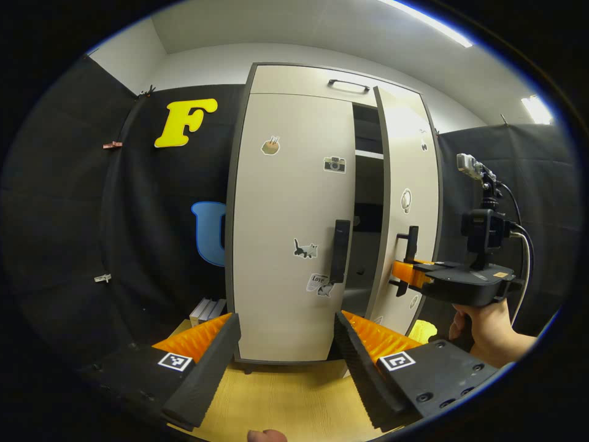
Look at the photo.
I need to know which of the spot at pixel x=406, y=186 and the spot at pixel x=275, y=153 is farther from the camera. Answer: The spot at pixel x=275, y=153
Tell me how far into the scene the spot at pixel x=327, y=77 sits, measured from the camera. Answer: Approx. 40.7 centimetres
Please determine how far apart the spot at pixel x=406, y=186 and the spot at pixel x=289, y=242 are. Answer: Approx. 28.0 centimetres
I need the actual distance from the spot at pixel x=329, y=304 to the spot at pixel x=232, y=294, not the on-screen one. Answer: Approx. 23.6 centimetres
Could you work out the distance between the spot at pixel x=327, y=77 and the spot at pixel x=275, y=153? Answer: Approx. 32.6 centimetres
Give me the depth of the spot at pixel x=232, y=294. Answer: Approx. 40.9 centimetres
